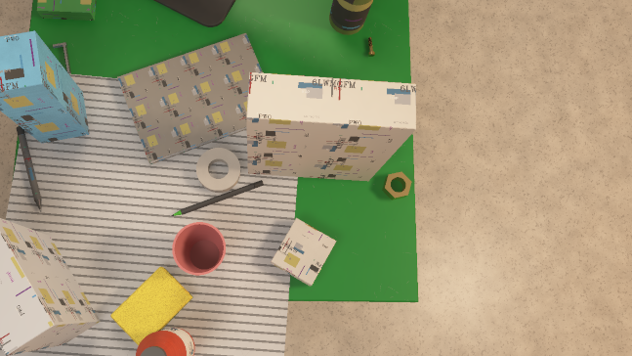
[request] Of pixel <591, 288> and the cup at <198, 248>, which one is farther from the camera?
[reply] pixel <591, 288>
[request] For pixel <65, 101> and the nut at <403, 182>, which is farther from the camera?
[reply] nut at <403, 182>
[request] How far from the nut at <403, 182> is the cup at <198, 248> in centimetres? Digits only.
[reply] 33.7
[request] Could you tell me how far apart pixel <23, 25> and the sponge at <151, 305> really are in centimetres? Digits only.
[reply] 146.0
[request] For this image, is the camera closer to the sponge at <151, 305> or not, when compared with pixel <366, 29>? (Y/N)
[reply] Y
